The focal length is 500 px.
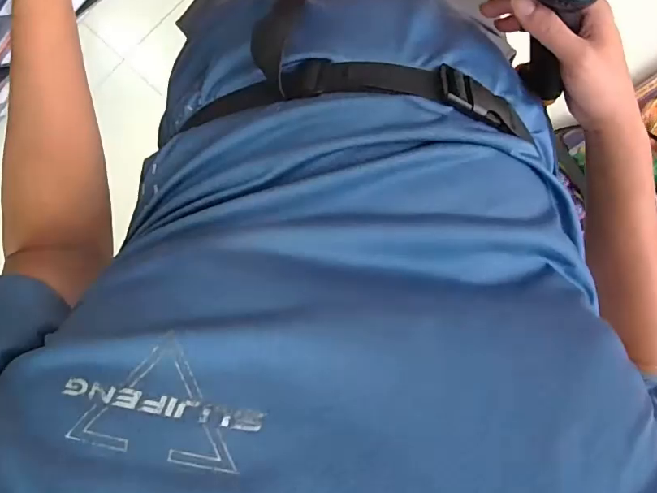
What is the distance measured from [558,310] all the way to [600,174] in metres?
0.165

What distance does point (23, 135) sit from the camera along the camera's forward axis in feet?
0.988

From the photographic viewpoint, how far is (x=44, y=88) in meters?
0.294

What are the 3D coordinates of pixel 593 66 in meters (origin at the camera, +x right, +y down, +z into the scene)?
(0.183, -0.115, 0.286)

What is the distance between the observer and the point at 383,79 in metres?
0.269

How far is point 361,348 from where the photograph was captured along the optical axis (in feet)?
0.625

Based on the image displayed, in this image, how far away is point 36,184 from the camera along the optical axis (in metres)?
0.306

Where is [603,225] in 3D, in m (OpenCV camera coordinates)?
(0.217, -0.012, 0.348)

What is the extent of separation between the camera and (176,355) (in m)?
0.174

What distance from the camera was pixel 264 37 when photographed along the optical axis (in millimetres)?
279

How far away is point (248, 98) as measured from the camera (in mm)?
296

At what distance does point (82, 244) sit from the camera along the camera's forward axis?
12.12 inches

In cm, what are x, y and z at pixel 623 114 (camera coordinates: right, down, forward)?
(21.1, -8.7, 29.9)
